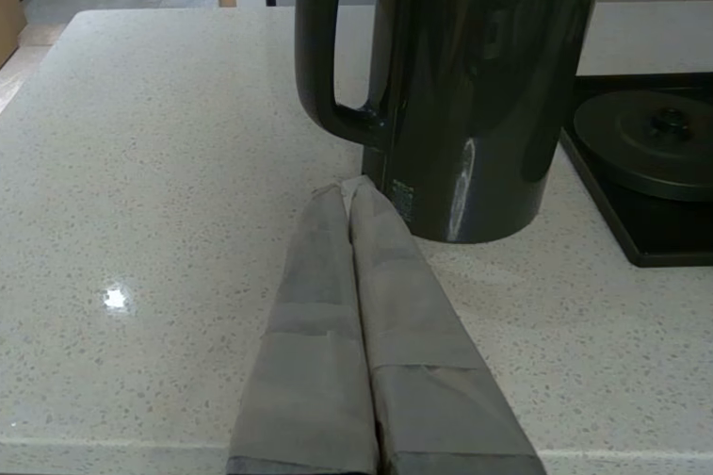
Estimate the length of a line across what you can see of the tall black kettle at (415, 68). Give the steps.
Real size ≈ 17.2 cm
Edge pixels: (295, 68), (577, 68)
Size in the image = 577 - 295 = 282 px
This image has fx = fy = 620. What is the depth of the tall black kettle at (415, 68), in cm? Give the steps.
Distance from the camera = focal length × real size / size in the image = 620 × 17.2 / 282 = 37.8 cm
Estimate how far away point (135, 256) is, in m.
0.461
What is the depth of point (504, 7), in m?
0.338
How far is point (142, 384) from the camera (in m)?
0.376
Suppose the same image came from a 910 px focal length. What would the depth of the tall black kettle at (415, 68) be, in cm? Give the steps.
Distance from the camera = focal length × real size / size in the image = 910 × 17.2 / 282 = 55.5 cm
